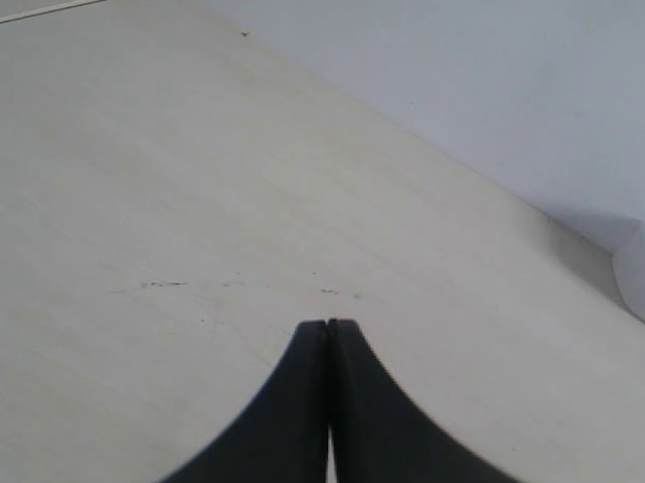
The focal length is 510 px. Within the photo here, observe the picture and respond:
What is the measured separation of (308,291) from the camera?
373mm

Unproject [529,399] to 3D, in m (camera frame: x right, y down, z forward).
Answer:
(0.158, 0.120, 0.400)

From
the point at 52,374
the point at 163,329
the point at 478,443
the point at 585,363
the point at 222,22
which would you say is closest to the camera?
the point at 52,374

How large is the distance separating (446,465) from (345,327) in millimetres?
49

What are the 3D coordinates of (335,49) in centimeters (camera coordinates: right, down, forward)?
(1.6, -24.3, 64.0)

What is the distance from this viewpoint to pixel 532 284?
0.529m

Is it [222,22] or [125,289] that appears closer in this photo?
[125,289]

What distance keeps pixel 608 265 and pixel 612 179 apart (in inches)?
4.23

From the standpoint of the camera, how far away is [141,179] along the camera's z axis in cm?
37.7

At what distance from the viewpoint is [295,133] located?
0.530 meters

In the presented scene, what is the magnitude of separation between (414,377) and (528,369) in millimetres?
124

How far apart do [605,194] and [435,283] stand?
1.080 ft

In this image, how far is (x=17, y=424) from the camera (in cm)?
23.2

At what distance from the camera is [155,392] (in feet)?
0.887

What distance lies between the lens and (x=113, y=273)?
1.015 feet

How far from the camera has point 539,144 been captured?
0.630m

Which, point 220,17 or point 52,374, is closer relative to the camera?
point 52,374

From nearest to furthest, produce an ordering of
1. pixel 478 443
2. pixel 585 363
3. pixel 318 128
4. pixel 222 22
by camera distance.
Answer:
pixel 478 443
pixel 585 363
pixel 318 128
pixel 222 22

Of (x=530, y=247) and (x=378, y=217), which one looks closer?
(x=378, y=217)

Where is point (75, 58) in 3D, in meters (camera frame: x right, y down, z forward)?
(-0.217, -0.161, 0.448)

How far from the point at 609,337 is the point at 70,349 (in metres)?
0.487

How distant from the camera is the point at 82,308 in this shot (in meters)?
0.285

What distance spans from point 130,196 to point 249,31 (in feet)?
1.275
